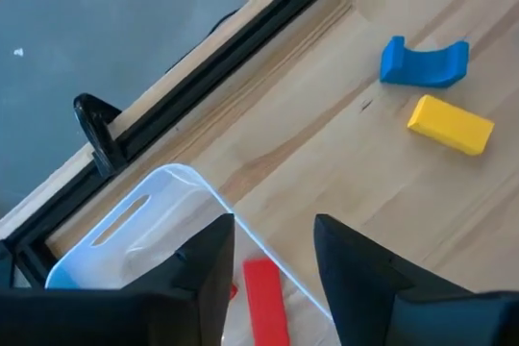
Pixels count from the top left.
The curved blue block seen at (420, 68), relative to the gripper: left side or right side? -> right
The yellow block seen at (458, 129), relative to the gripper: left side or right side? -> right
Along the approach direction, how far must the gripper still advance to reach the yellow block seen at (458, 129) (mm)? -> about 164 mm
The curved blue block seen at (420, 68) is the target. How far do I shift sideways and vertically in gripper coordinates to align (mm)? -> 139 mm right, 51 mm up
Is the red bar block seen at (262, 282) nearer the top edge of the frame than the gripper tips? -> no
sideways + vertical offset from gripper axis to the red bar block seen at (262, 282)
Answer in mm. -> 1 mm left, 119 mm down
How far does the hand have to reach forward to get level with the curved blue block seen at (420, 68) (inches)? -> about 7.6 in
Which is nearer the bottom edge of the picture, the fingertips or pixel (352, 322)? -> pixel (352, 322)
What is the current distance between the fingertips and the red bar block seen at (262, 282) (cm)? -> about 16.9 cm
